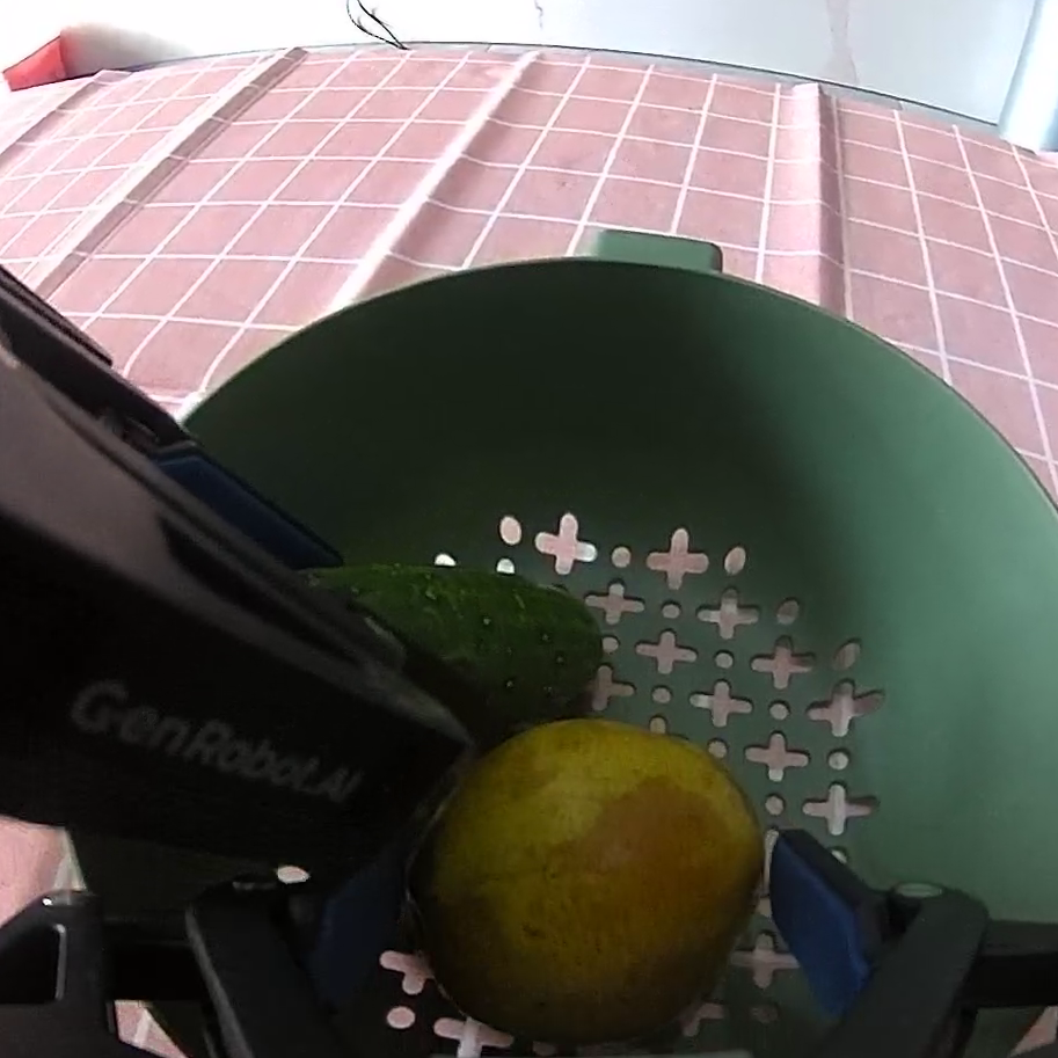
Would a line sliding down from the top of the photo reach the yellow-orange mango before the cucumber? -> no
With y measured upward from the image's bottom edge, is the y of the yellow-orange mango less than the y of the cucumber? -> yes
